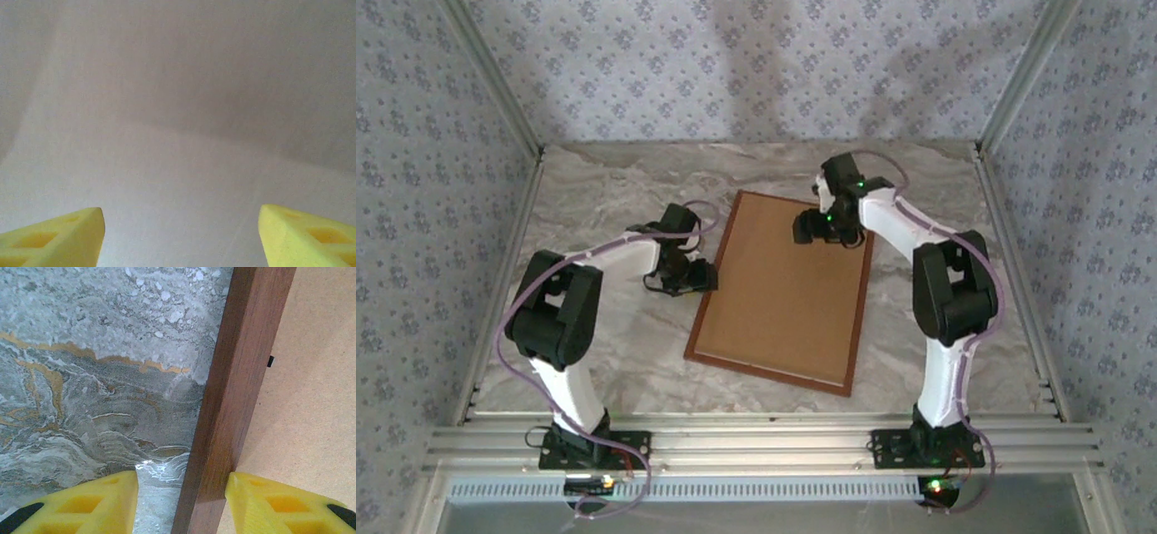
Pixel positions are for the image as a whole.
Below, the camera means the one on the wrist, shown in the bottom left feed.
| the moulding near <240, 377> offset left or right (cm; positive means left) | -2.0 |
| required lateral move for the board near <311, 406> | right |
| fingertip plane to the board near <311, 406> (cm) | 3.0 |
